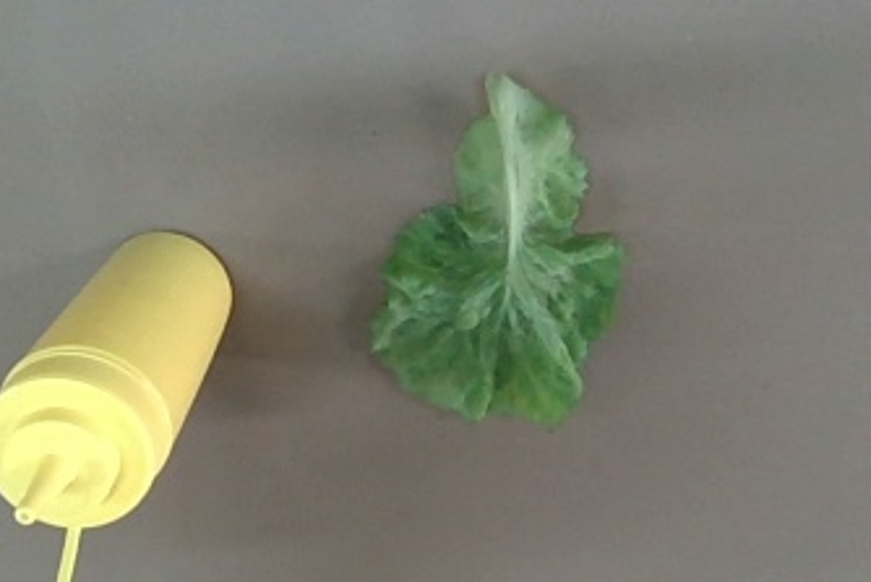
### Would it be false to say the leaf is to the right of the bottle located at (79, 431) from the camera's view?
no

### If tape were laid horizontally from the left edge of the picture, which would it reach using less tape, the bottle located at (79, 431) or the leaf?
the bottle

